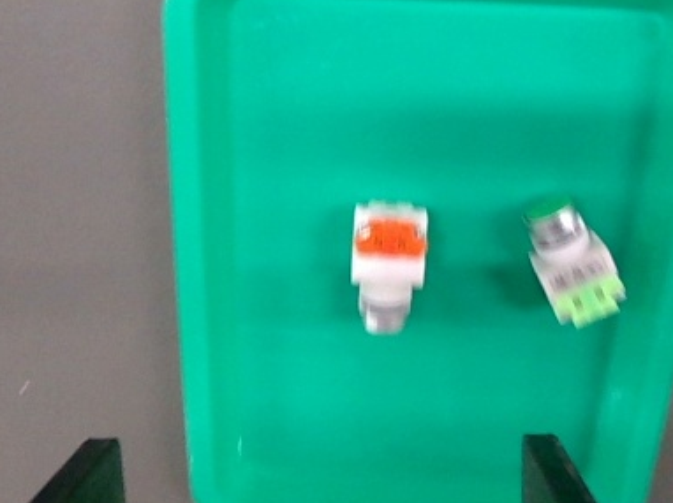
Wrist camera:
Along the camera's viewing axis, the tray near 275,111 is 0.34 metres out.
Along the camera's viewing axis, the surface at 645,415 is 0.37 metres out.
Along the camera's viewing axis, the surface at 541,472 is 0.13 metres out.
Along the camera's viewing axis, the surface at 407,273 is 0.34 metres out.
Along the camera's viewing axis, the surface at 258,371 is 0.40 metres out.
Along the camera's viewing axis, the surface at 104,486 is 0.15 metres out.
